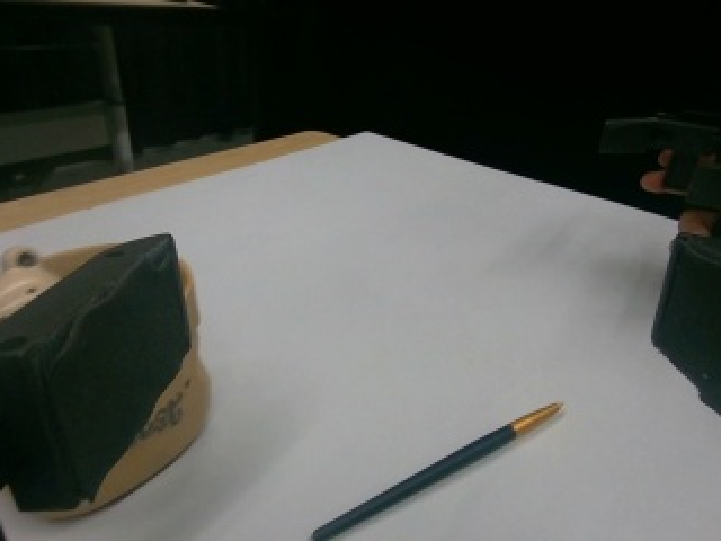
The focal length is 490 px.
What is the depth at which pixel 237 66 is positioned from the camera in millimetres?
2488

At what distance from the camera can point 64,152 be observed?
1682 mm

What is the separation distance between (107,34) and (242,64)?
1016 millimetres

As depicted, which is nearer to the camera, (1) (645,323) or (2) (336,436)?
(2) (336,436)

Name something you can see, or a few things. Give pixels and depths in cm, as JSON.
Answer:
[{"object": "pot", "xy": [176, 411], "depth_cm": 20.0}, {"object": "pen", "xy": [438, 467], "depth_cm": 21.7}]

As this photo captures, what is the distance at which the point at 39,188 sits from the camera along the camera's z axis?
1966mm

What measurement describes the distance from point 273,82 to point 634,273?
49.94 inches

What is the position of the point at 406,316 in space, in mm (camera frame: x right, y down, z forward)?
(31, 31, 325)

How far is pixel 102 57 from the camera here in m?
1.583

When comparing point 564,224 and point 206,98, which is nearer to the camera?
point 564,224

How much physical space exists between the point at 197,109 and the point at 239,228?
227.3 cm

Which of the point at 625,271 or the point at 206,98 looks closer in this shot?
the point at 625,271

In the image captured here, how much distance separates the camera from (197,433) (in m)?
0.223

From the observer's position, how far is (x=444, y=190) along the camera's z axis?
53.2 cm

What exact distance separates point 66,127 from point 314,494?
5.933ft

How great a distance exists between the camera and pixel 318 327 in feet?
1.003

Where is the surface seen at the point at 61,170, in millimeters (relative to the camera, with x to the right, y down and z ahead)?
(-1244, -419, 2096)

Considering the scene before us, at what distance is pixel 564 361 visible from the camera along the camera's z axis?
29.7cm
